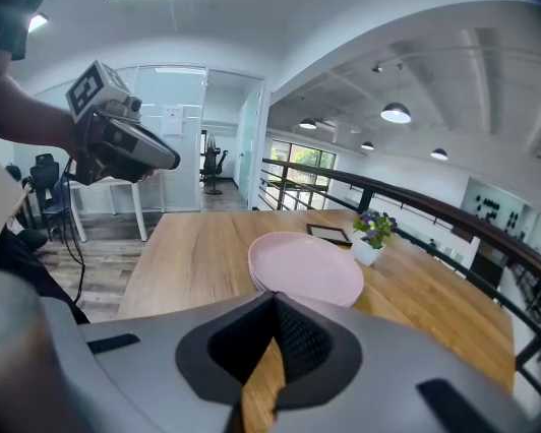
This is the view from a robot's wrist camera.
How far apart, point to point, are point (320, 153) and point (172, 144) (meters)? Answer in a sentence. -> Point (320, 153) and point (172, 144) are 5.16 m apart.
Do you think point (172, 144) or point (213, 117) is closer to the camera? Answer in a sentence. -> Weighing point (172, 144) against point (213, 117) for camera distance, the nearer is point (172, 144).
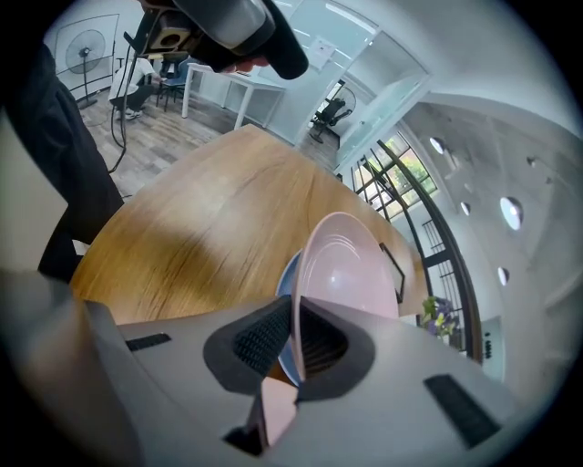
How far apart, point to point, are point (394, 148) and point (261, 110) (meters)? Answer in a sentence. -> Point (394, 148) and point (261, 110) are 4.26 m apart.
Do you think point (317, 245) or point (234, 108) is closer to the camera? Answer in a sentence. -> Weighing point (317, 245) against point (234, 108) for camera distance, the nearer is point (317, 245).
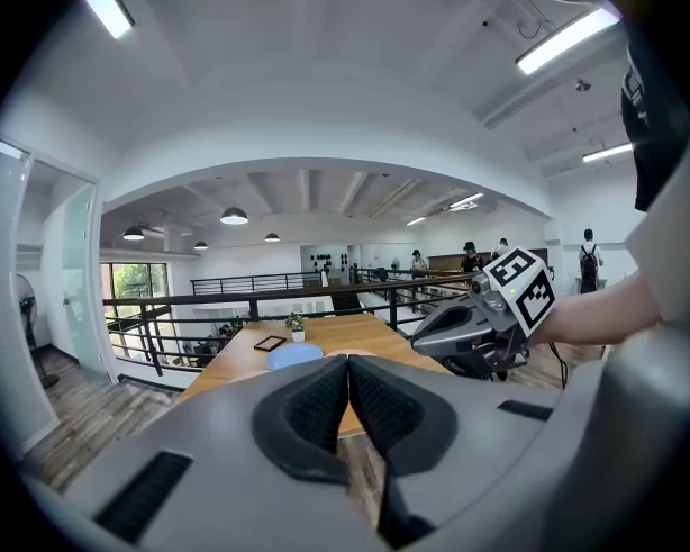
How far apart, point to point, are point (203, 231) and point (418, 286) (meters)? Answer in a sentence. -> Point (203, 231) and point (418, 286) are 6.75 m apart.
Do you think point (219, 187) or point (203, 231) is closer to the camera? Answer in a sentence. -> Weighing point (219, 187) against point (203, 231) for camera distance, the nearer is point (219, 187).
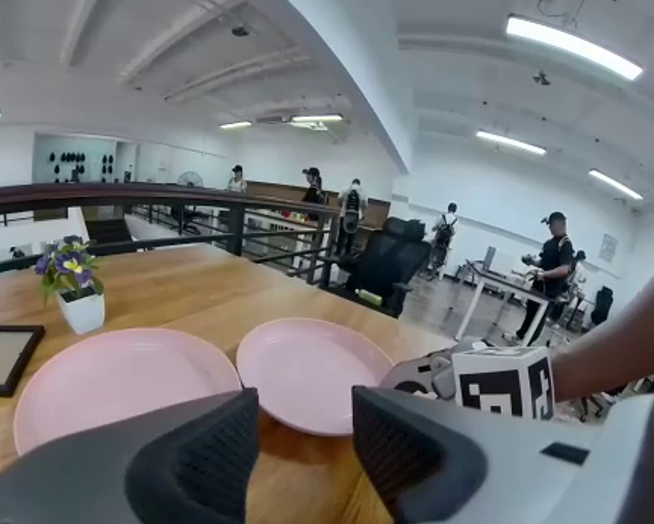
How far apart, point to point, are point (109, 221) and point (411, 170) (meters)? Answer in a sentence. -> Point (109, 221) and point (411, 170) are 6.25 m apart.
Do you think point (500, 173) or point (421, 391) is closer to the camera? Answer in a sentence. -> Weighing point (500, 173) against point (421, 391) for camera distance, the nearer is point (421, 391).
